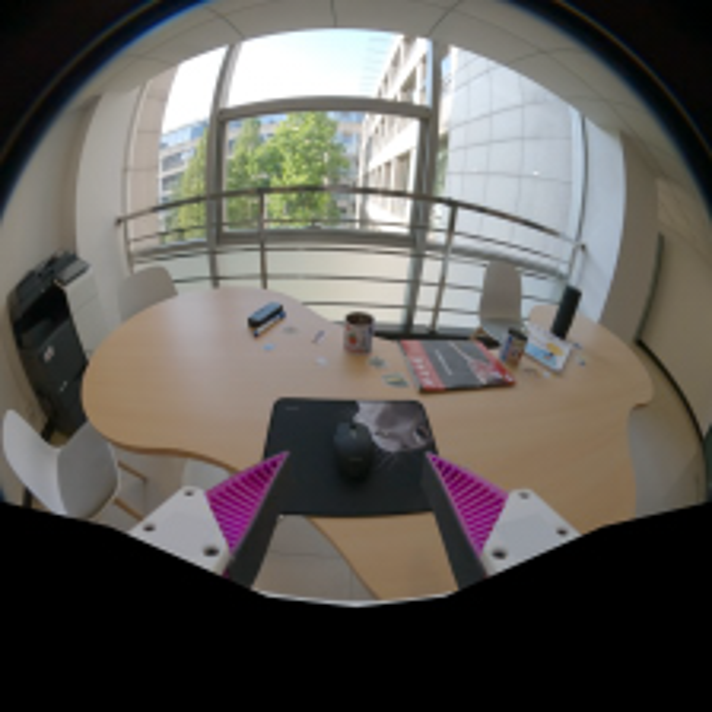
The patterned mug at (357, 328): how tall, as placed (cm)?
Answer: 7.9 centimeters
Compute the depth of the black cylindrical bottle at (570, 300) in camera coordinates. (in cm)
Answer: 81.3 centimeters
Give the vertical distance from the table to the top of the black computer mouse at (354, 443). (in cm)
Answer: 4.2 centimeters
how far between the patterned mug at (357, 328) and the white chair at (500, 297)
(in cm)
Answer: 133.4 centimeters
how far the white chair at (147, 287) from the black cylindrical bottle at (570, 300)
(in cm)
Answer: 194.9 centimeters
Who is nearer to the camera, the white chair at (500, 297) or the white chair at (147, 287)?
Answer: the white chair at (147, 287)
